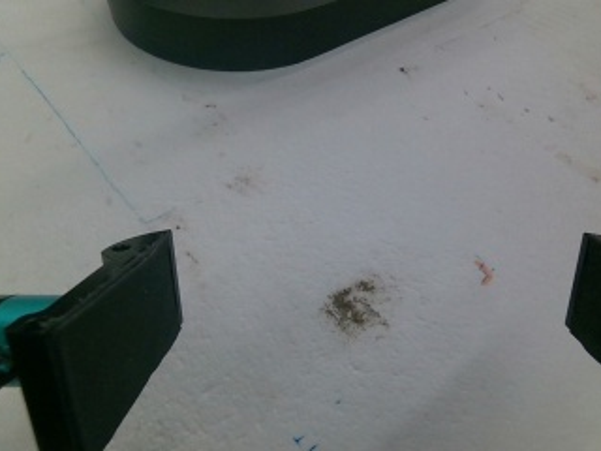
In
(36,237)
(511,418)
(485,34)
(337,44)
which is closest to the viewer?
(511,418)

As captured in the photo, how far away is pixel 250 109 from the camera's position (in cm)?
21.2

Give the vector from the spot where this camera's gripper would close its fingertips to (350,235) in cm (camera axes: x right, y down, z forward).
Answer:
(0.2, -0.3, 5.5)

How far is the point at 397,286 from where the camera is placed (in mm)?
155

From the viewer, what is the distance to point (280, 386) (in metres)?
0.13

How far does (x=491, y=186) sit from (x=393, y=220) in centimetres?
5.6

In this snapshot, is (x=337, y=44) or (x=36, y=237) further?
(x=337, y=44)

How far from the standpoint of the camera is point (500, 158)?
0.655ft

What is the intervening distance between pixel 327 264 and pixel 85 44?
0.636 ft

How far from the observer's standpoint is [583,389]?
13.3 centimetres

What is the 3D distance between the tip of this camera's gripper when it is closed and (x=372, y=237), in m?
0.06

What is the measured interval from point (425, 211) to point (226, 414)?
113 mm

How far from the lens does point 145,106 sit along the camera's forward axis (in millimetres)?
210

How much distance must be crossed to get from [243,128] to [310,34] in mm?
74

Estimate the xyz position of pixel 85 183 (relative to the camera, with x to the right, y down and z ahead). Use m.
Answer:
(-0.090, -0.018, 0.178)

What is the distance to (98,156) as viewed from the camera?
18.8cm

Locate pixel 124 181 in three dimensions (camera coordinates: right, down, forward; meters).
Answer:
(-0.075, -0.019, 0.180)

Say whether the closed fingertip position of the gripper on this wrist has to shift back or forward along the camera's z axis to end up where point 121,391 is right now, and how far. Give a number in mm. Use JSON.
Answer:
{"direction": "back", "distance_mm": 41}

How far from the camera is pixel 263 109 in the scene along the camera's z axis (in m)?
0.21

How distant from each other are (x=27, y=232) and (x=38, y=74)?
10.4cm

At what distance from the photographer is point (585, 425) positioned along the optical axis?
12.6 cm

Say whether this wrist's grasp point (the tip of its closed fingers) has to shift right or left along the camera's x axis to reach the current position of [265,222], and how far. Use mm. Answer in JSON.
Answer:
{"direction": "left", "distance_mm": 33}

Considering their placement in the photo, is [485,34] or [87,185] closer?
[87,185]

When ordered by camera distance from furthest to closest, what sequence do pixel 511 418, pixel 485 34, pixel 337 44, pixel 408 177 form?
pixel 485 34 > pixel 337 44 > pixel 408 177 > pixel 511 418

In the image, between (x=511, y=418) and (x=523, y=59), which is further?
(x=523, y=59)

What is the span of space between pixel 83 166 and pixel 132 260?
4.88 inches

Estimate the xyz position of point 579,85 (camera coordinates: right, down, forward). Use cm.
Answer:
(17.7, -8.9, 24.4)
